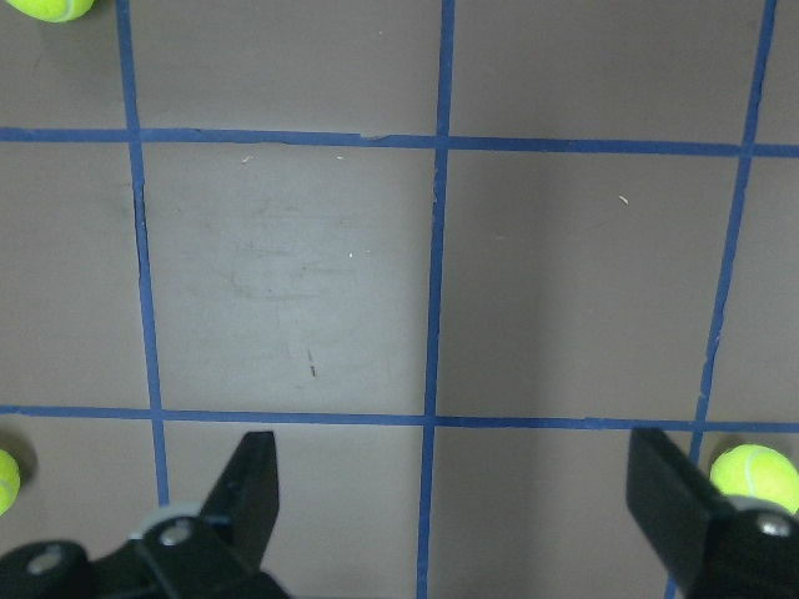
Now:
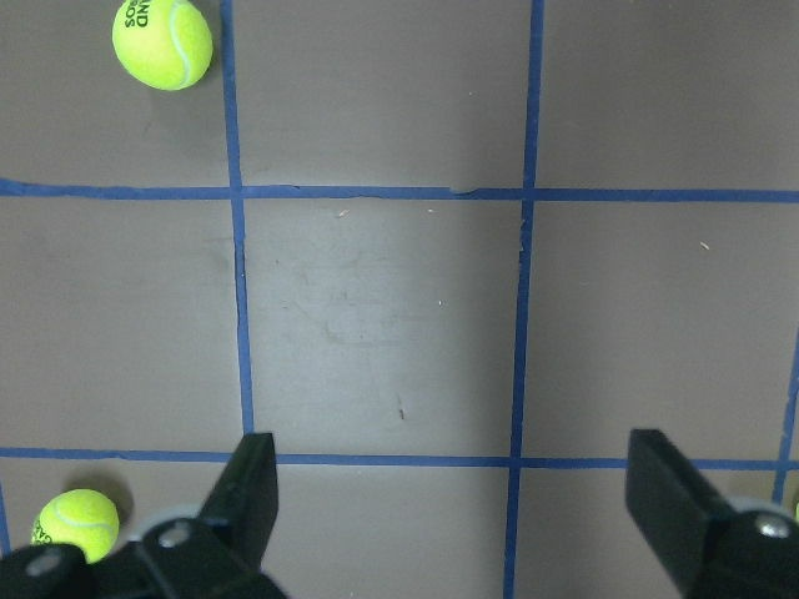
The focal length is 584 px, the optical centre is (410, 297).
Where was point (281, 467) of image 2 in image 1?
[189, 424]
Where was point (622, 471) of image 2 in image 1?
[538, 430]
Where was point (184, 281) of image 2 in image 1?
[81, 229]
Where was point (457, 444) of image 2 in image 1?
[370, 402]
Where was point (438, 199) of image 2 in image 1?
[347, 145]
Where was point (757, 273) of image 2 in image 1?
[675, 230]
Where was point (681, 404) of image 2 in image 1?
[597, 364]
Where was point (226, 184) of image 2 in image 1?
[123, 126]
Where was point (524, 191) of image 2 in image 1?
[438, 139]
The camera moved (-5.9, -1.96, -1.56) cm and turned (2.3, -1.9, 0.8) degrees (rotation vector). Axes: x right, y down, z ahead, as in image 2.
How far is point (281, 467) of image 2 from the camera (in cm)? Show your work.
Same point in image 1: (189, 424)
Lens distortion: small
Corrected for the turn = (189, 424) rotated by (-2.3, 1.9, -0.8) degrees = (211, 450)
Parallax in x = 211 - 281 = -70 px
Pixels from centre = 211 - 410 = -199 px
Depth = (focal length · move right - pixels from centre · move ahead) / parallax = (584 · (-5.9) - (-199) · (-1.56)) / (-70) = (-3445.6 - 310.44) / (-70) = -3756.04 / (-70) = 53.7 cm
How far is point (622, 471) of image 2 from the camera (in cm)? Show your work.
Same point in image 1: (538, 430)
Lens distortion: small
Corrected for the turn = (538, 430) rotated by (-2.3, 1.9, -0.8) degrees = (562, 454)
Parallax in x = 562 - 622 = -60 px
Pixels from centre = 562 - 410 = 152 px
Depth = (focal length · move right - pixels from centre · move ahead) / parallax = (584 · (-5.9) - 152 · (-1.56)) / (-60) = (-3445.6 - (-237.12)) / (-60) = -3208.48 / (-60) = 53.5 cm
